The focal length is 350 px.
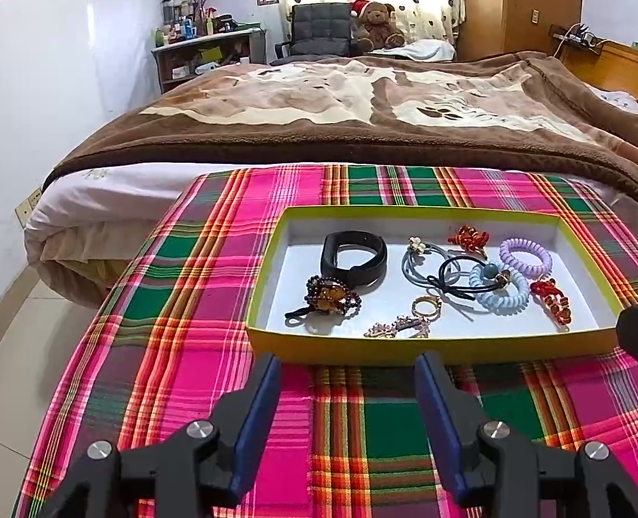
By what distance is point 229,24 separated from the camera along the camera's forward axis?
6.693ft

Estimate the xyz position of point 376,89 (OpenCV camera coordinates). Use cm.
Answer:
(18.9, -58.7, 110.9)

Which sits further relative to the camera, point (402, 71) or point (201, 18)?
point (201, 18)

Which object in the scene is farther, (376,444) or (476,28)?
(476,28)

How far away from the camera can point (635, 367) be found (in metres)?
0.186

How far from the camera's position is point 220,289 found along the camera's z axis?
0.290 metres

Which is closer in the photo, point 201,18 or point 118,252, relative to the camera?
point 118,252

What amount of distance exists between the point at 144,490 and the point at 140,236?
2.024 feet

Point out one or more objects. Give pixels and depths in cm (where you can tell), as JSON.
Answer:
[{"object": "black band", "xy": [353, 259]}, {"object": "brown blanket", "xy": [380, 117], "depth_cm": 79.4}, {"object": "gold ring", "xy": [427, 306]}, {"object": "purple coil tie", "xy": [525, 257]}, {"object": "plaid cloth", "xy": [380, 478], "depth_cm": 16.3}, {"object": "blue coil tie", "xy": [502, 297]}]

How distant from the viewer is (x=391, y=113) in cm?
89.7

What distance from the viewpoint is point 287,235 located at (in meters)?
0.327

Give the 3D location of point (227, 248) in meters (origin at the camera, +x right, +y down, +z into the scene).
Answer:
(-0.088, -0.010, 0.335)

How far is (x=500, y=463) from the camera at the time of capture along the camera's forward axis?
0.194 ft

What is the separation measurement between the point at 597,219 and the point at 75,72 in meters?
2.022

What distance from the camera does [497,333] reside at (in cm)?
23.2

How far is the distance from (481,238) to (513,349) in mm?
123

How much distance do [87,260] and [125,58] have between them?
5.768ft

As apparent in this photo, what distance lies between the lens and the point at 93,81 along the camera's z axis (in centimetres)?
142.3
